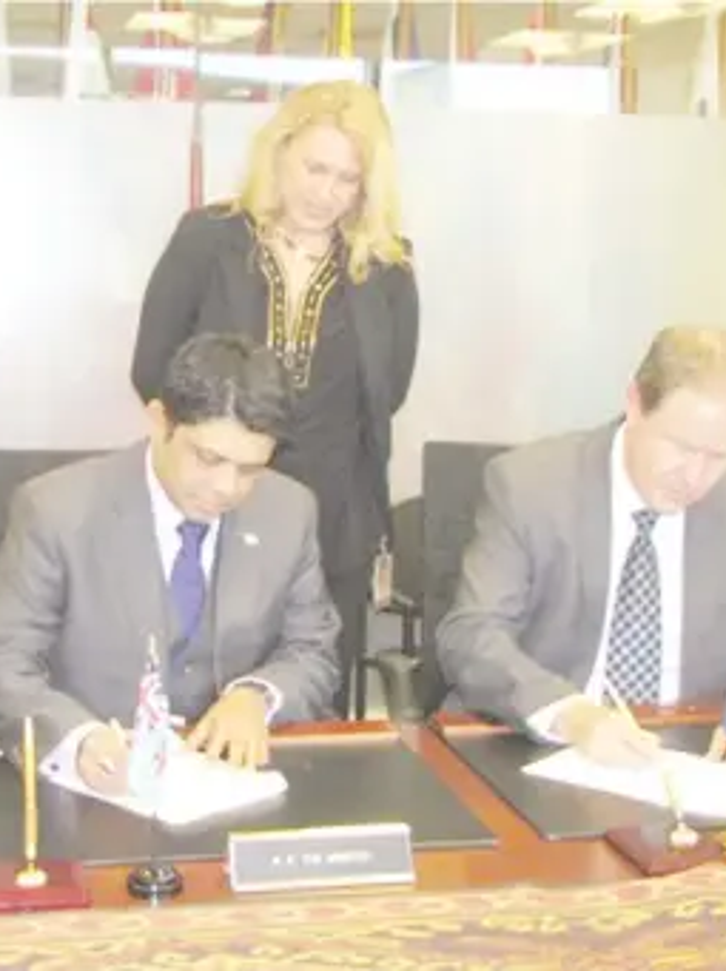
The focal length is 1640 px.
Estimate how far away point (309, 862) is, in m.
1.683
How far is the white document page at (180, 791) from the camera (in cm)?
191.8
